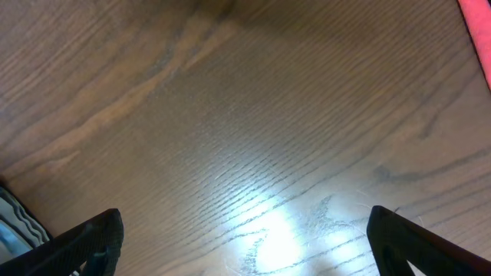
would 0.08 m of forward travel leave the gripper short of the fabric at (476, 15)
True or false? True
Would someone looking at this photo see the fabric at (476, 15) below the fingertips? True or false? False.
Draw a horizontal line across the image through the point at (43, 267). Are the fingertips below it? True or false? False.
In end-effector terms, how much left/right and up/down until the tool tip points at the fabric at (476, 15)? 0.192 m to the right and 0.077 m up to line up with the fabric at (476, 15).
